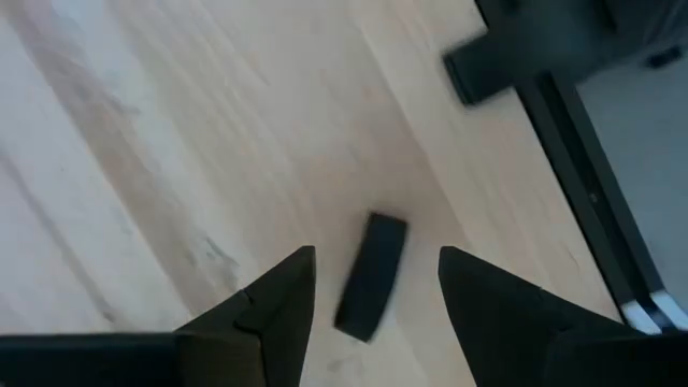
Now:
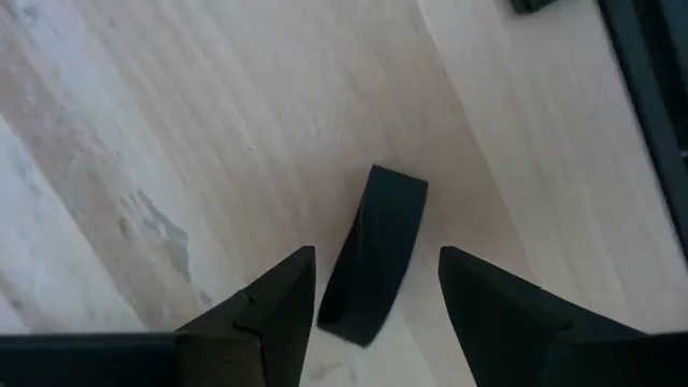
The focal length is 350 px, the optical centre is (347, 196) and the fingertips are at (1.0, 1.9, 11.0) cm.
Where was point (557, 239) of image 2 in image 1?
[507, 260]
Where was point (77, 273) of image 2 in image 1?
[155, 291]
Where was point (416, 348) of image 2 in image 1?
[407, 344]
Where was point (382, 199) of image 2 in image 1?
[376, 234]
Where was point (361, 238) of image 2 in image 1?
[362, 262]
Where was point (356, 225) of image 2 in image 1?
[359, 255]
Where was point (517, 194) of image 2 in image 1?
[475, 229]
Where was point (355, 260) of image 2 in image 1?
[358, 278]
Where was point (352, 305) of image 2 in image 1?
[355, 309]
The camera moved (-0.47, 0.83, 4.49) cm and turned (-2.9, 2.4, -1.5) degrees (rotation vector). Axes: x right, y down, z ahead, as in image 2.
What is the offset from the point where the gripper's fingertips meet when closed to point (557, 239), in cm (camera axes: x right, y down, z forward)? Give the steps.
Match in image 1: (507, 260)
Lens distortion: small
With the camera's turn undone = (507, 260) rotated by (2.9, -2.4, 1.5) degrees = (487, 245)
Parallax in x = 487 − 557 = -70 px
Pixels from centre = 487 − 347 = 140 px
Depth = (focal length × move right − pixels from centre × move ahead) / parallax = (350 × (-0.47) − 140 × 4.49) / (-70) = (-164.5 − 628.6) / (-70) = -793.1 / (-70) = 11.3 cm
Right of the camera = (x − centre x) × depth / focal length = (557 − 347) × 11.3 / 350 = 6.8 cm
Down from the camera = (y − centre y) × depth / focal length = (239 − 196) × 11.3 / 350 = 1.4 cm
From the fingertips = (right, down, depth) − fingertips = (6.8, 1.4, 11.3) − (1.0, 1.9, 11.0) = (5.8, -0.5, 0.3) cm
Would the fingertips close on that exact spot? no
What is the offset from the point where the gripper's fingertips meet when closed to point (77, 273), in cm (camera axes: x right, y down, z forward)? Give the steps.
Match in image 1: (155, 291)
Lens distortion: small
With the camera's turn undone = (155, 291) rotated by (2.9, -2.4, 1.5) degrees = (136, 269)
Parallax in x = 136 − 77 = 59 px
Pixels from centre = 136 − 347 = -211 px
Depth = (focal length × move right − pixels from centre × move ahead) / parallax = (350 × (-0.47) − (-211) × 4.49) / 59 = (-164.5 − (-947.39)) / 59 = 782.89 / 59 = 13.3 cm
Right of the camera ≈ -10.4 cm
Down from the camera ≈ 3.0 cm
From the fingertips = (right, down, depth) − fingertips = (-10.4, 3.0, 13.3) − (1.0, 1.9, 11.0) = (-11.4, 1.1, 2.3) cm
Would the fingertips close on that exact spot? no
